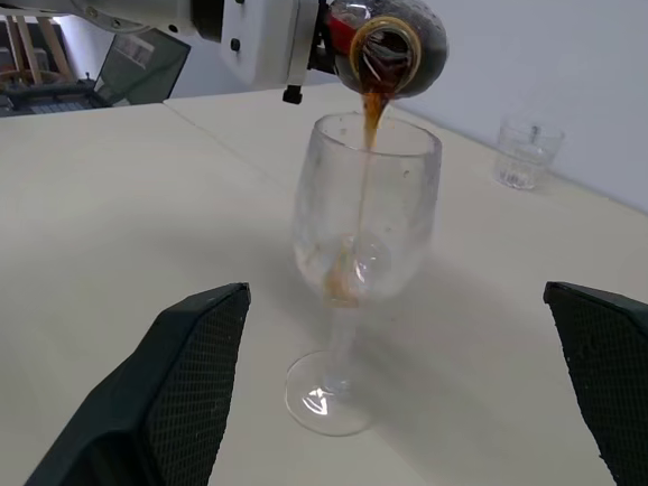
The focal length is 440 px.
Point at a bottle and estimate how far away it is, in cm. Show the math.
Pixel: (389, 44)
Edge pixels: (332, 43), (446, 43)
Size in pixels = 446 - 332 = 114 px
Physical size ≈ 5.2 cm
Distance = focal length × physical size / size in pixels = 440 × 5.2 / 114 = 20.1 cm
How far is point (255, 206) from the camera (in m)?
0.473
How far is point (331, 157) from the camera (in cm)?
18.5
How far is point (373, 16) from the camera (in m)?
0.188
